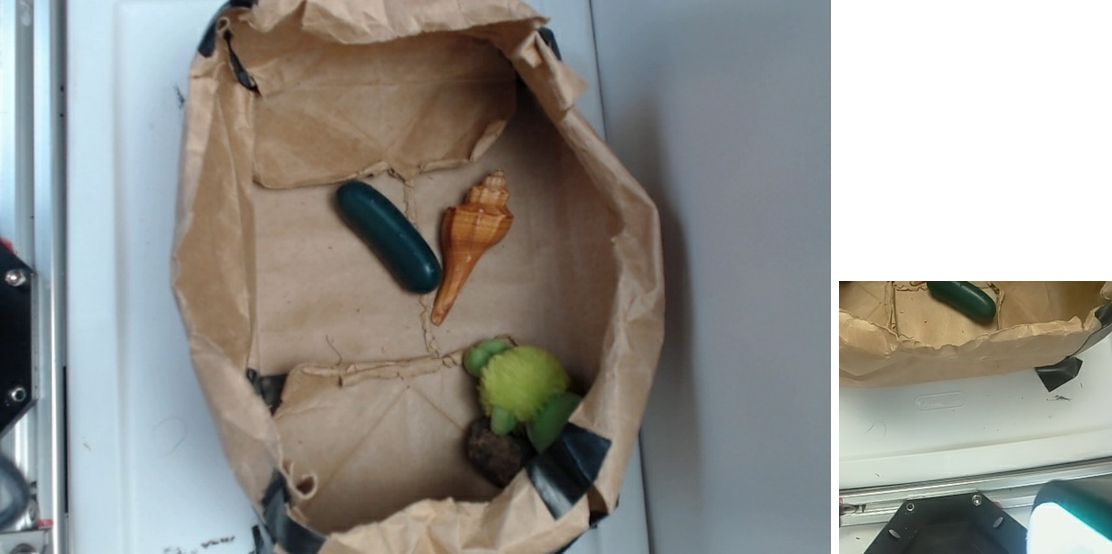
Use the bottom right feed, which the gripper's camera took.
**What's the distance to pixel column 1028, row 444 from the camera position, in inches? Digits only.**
11.6

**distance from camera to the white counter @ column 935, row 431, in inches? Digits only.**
11.0

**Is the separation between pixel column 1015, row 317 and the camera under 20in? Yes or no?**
yes

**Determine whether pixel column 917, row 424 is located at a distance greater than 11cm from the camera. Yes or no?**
yes

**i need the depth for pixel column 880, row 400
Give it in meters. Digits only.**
0.271

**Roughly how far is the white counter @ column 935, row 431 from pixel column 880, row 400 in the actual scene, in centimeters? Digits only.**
6.0

